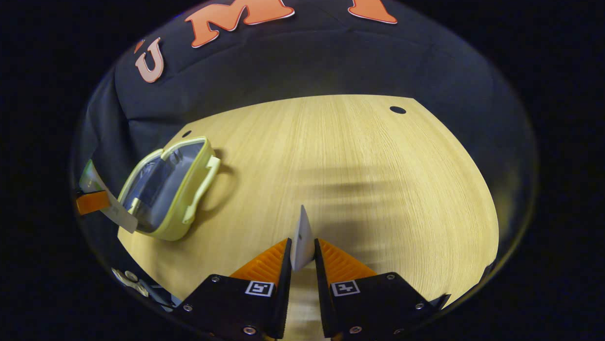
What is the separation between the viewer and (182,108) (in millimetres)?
544

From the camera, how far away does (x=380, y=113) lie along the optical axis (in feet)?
1.325

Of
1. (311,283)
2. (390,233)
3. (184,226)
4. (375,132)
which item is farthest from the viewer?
(375,132)

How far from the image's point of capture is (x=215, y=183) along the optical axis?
0.316 metres

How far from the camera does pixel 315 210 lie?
0.241m

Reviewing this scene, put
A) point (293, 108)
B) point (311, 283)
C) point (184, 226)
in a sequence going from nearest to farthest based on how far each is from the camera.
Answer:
point (311, 283)
point (184, 226)
point (293, 108)

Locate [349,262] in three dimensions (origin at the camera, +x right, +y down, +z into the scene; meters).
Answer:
(0.035, 0.077, 0.095)

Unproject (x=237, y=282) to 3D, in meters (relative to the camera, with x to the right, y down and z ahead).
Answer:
(-0.037, 0.072, 0.062)

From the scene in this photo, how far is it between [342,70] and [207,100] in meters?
0.556

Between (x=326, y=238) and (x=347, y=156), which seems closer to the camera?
(x=326, y=238)

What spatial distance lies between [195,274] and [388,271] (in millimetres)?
320

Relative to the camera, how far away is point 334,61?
1.274ft

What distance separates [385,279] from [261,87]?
0.637 metres

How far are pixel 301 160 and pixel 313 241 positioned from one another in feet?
0.703

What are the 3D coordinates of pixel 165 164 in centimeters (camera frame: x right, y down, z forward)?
(-41.2, -2.6, 34.1)

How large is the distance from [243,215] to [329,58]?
0.547m

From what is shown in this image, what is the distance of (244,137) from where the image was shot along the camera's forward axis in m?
0.425

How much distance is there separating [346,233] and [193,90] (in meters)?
0.762

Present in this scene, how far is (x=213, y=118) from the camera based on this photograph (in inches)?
23.46

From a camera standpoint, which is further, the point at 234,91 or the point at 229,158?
the point at 234,91

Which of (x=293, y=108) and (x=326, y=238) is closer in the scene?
(x=326, y=238)

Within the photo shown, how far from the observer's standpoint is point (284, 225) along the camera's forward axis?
0.752 feet

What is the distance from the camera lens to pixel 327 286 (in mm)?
68
